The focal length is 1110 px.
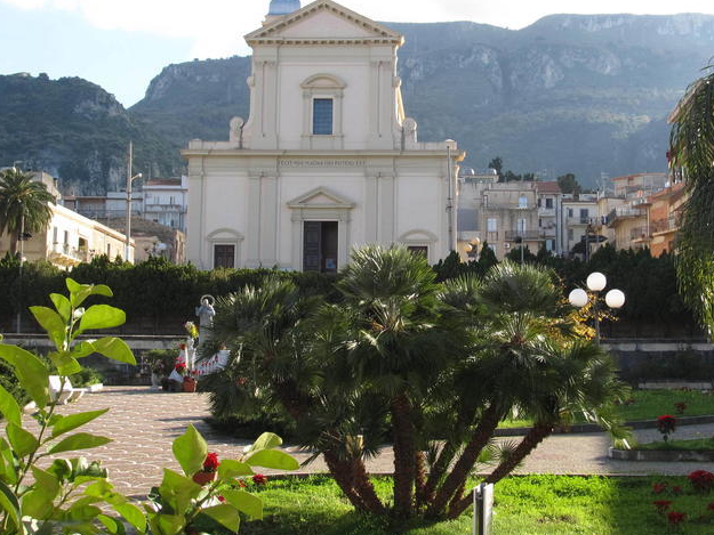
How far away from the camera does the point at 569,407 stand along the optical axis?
990 cm

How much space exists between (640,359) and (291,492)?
1889 centimetres

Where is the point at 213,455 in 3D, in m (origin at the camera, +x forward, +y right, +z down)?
(10.76, -1.37, 1.80)

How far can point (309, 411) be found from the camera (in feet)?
34.3

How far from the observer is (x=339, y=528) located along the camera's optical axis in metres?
10.6

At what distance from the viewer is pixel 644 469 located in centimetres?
1457

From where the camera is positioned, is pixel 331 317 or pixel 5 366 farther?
pixel 5 366

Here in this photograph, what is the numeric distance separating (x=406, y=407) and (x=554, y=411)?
1.36m

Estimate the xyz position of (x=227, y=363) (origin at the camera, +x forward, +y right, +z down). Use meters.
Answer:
(10.54, -1.21, 0.90)

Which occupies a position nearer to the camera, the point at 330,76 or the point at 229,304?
the point at 229,304

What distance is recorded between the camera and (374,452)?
1074cm

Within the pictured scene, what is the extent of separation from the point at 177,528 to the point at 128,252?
57704 mm

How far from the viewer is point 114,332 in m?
36.4

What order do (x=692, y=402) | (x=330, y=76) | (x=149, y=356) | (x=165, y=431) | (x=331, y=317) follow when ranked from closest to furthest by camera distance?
(x=331, y=317) → (x=165, y=431) → (x=692, y=402) → (x=149, y=356) → (x=330, y=76)

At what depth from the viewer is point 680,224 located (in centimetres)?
1255

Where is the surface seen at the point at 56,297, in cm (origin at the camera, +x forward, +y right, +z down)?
(300, -80, 8)

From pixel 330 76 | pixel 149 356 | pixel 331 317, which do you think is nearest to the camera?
pixel 331 317

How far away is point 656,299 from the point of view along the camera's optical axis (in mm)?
34604

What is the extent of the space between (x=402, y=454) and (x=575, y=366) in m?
1.90

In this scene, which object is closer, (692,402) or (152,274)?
(692,402)

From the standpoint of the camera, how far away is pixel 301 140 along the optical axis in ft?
160

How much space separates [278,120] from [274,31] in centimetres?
390

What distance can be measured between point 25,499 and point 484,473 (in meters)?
11.1
